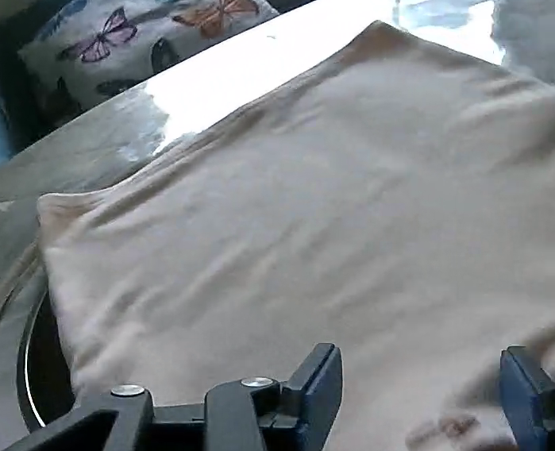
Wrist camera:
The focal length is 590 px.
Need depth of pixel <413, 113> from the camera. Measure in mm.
The depth is 327mm.
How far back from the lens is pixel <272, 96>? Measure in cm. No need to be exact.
It's about 40cm away.
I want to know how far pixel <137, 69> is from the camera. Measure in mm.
Roughly 1429mm from the viewpoint.
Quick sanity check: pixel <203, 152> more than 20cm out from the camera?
yes
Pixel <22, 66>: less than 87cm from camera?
no
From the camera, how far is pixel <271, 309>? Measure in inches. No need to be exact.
Estimated at 10in.
